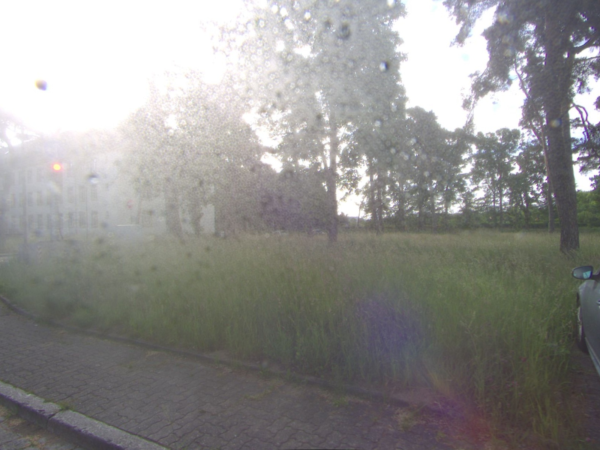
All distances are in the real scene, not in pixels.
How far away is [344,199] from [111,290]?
1754 centimetres

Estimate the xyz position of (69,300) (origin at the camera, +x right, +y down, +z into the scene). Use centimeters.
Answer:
(-366, 116, 605)

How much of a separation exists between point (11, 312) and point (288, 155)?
56.8ft

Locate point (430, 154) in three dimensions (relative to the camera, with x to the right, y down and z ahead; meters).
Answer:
(17.46, -9.08, 48.56)

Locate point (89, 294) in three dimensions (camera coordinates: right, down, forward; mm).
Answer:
(-3572, 1139, 6454)

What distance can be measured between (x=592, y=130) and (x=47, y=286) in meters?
13.0

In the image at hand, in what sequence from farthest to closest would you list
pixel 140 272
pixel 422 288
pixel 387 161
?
pixel 387 161 > pixel 140 272 > pixel 422 288

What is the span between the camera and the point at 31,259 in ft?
32.1

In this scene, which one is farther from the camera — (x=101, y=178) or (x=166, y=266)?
(x=101, y=178)

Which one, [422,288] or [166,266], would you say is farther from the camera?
[166,266]

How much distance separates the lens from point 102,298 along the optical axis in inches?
237

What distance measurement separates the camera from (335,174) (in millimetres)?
20330

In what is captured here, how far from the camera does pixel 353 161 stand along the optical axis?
64.2 ft

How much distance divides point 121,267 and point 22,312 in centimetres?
210

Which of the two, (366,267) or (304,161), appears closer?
(366,267)

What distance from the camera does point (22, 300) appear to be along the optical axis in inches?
275

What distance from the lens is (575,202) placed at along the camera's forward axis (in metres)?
10.1

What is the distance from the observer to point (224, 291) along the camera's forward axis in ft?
17.6

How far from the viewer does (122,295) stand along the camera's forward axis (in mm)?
5942

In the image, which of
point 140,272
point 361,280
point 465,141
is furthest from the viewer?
point 465,141

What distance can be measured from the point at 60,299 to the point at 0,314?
4.92 feet

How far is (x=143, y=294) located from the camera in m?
5.70

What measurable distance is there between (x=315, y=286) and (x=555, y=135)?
381 inches
